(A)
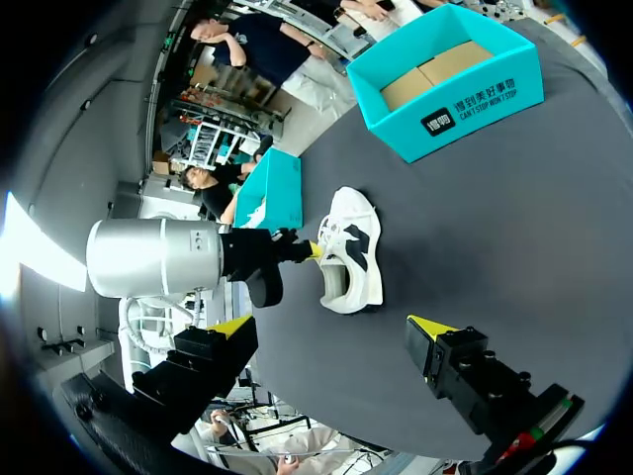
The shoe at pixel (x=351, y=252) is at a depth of 40.2 cm.
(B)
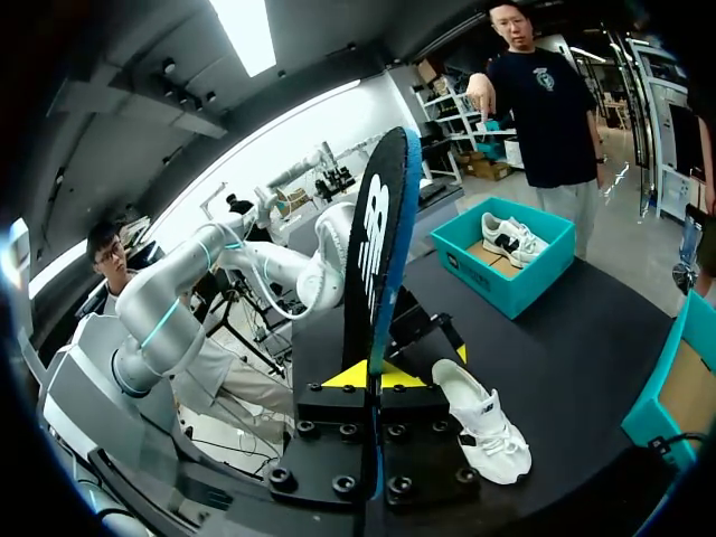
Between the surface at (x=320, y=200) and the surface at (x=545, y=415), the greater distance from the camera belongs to the surface at (x=320, y=200).
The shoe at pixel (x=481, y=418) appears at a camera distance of 27.5 cm.
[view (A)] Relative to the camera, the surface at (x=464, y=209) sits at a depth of 30.9 cm.
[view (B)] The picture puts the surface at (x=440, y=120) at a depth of 383.2 cm.
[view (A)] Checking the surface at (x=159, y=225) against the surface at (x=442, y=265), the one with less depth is the surface at (x=159, y=225).
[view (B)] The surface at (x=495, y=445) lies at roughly 26.0 cm from the camera.
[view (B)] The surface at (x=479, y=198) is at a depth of 281.6 cm.
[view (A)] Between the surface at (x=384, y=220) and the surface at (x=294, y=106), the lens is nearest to the surface at (x=384, y=220).
